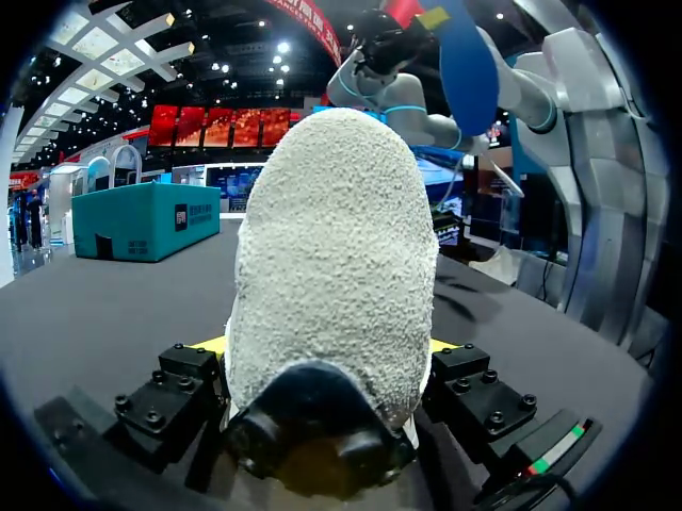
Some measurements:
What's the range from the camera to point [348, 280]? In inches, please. 2.3
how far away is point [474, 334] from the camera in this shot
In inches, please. 6.7
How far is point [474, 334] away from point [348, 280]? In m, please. 0.185
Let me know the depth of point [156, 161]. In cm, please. 424.7
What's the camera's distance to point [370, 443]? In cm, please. 4.0
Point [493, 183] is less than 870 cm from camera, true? Yes.
